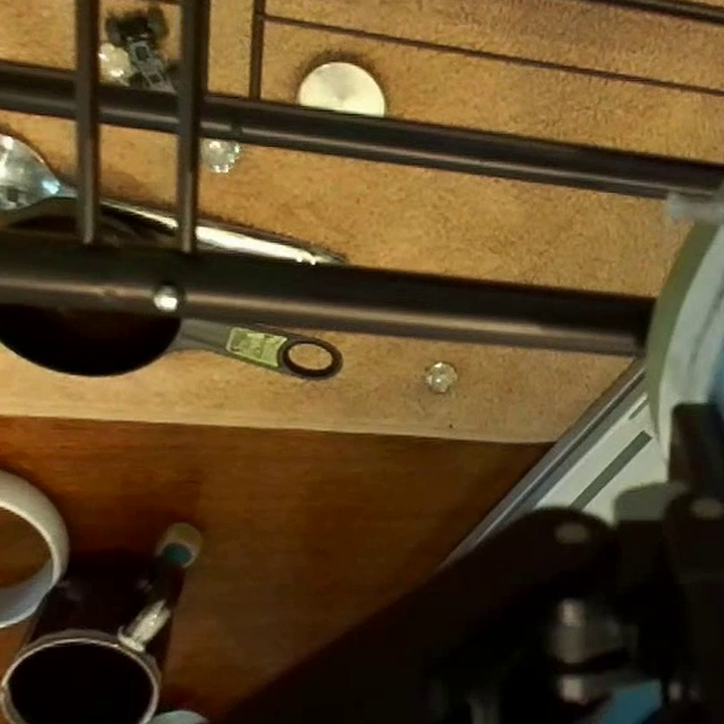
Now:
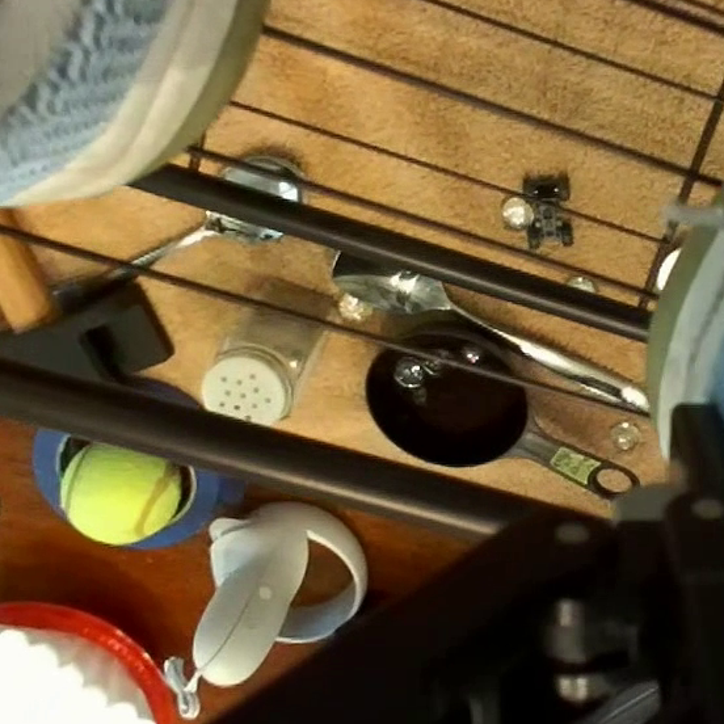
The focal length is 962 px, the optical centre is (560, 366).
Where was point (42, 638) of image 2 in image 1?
out of view
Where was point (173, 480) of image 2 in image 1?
out of view
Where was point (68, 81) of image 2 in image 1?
out of view
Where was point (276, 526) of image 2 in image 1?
out of view
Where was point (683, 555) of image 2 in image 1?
on the gripper
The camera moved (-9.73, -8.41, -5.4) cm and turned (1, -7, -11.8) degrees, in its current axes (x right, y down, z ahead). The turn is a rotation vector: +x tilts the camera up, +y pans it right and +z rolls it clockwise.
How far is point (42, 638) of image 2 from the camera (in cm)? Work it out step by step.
Match in image 1: out of view, so can't triangulate
Estimated depth ~ 56.6 cm
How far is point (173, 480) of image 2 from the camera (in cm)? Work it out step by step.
Match in image 1: out of view, so can't triangulate
Estimated depth ~ 55.9 cm
